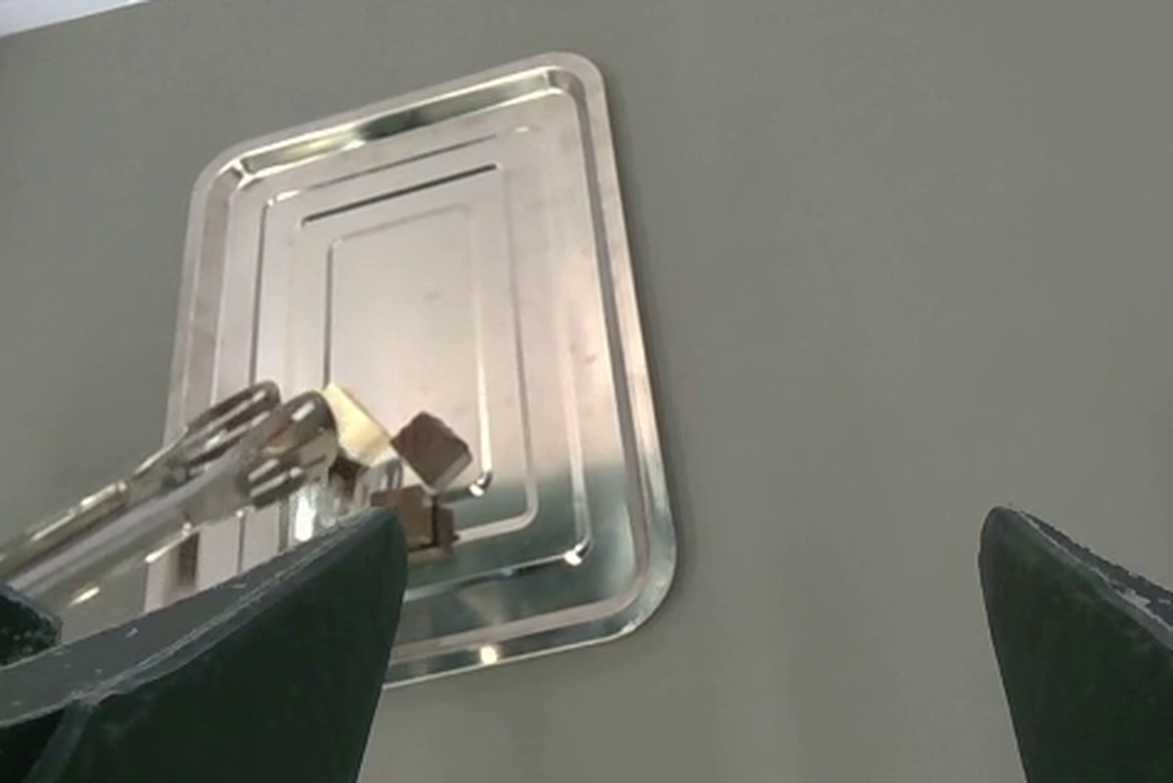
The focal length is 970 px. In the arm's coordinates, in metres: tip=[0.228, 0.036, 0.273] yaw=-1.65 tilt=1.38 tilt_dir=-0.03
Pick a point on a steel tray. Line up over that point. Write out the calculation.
Steel tray: pixel (413, 250)
Where the gripper would land: (834, 765)
Offset right in the picture ≈ -0.216 m
Offset up in the picture ≈ 0.273 m
Picture right, in the arm's axes = (cos(yaw), sin(yaw)) = (cos(-1.65), sin(-1.65)) = (-0.079, -0.997)
Picture up, in the arm's axes = (-sin(yaw), cos(yaw)) = (0.997, -0.079)
Move = offset right · picture right + offset up · picture up = -0.216 · (-0.079, -0.997) + 0.273 · (0.997, -0.079) = (0.289, 0.194) m
Goal = tip + move = (0.228, 0.036) + (0.289, 0.194) = (0.517, 0.230) m
Distance to move = √(0.289² + 0.194²) = 0.348 m
Lined up to begin with (within 0.02 m)? 0.348 ≥ 0.02, so no
